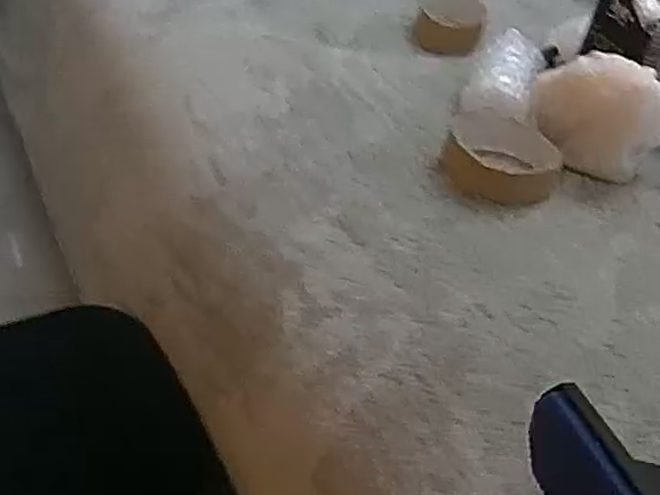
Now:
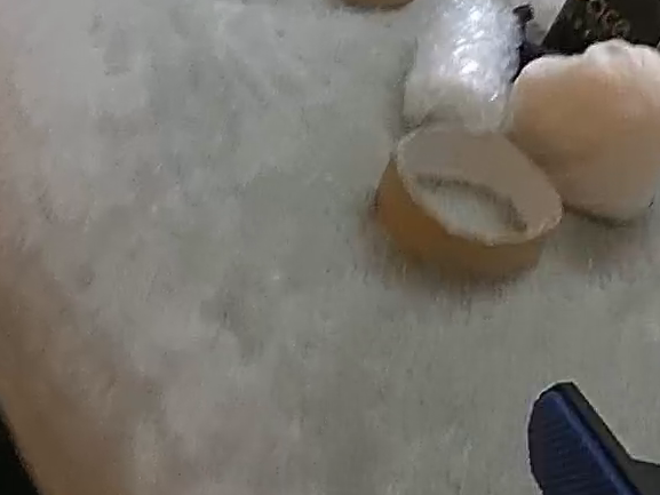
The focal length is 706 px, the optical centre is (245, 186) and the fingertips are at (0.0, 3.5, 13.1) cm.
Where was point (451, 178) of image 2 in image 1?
[490, 147]
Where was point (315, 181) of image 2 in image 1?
[399, 149]
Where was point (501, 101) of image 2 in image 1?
[524, 100]
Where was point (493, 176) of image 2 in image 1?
[521, 150]
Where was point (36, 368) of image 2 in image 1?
[209, 274]
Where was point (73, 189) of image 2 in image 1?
[239, 160]
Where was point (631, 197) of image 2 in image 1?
[613, 158]
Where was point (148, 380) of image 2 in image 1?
[292, 263]
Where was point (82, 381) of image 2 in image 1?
[246, 271]
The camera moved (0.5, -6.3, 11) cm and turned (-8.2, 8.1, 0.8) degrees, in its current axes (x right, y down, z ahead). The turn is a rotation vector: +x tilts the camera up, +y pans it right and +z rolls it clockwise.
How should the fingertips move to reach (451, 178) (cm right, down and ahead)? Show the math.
Same point in image 1: (490, 147)
Lens distortion: small
With the camera's turn undone = (490, 147) rotated by (8.2, -8.1, -0.8) degrees = (385, 45)
Disparity in y = 45 − 178 = -133 px
Pixels from centre = 45 − 186 = -141 px
Depth = (focal length × move down − pixels from centre × move ahead) / disparity = (706 × (-6.3) − (-141) × 11) / (-133) = (-4447.8 − (-1551)) / (-133) = -2896.8 / (-133) = 21.8 cm
Right of the camera ≈ 6.6 cm
Down from the camera ≈ -0.3 cm
From the fingertips = (right, down, depth) − fingertips = (6.6, -0.3, 21.8) − (0.0, 3.5, 13.1) = (6.6, -3.8, 8.7) cm
If I closed now, would that point be between the fingertips? no
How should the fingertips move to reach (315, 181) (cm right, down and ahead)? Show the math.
Same point in image 1: (399, 149)
Lens distortion: small
With the camera's turn undone = (399, 149) rotated by (8.2, -8.1, -0.8) degrees = (297, 46)
Disparity in y = 46 − 181 = -135 px
Pixels from centre = 46 − 186 = -140 px
Depth = (focal length × move down − pixels from centre × move ahead) / disparity = (706 × (-6.3) − (-140) × 11) / (-135) = (-4447.8 − (-1540)) / (-135) = -2907.8 / (-135) = 21.5 cm
Right of the camera = (x − centre x) × depth / focal length = (315 − 245) × 21.5 / 706 = 2.1 cm
Down from the camera = (y − centre y) × depth / focal length = (181 − 186) × 21.5 / 706 = -0.2 cm
From the fingertips = (right, down, depth) − fingertips = (2.1, -0.2, 21.5) − (0.0, 3.5, 13.1) = (2.1, -3.7, 8.4) cm
If I closed now, would that point be between the fingertips? no
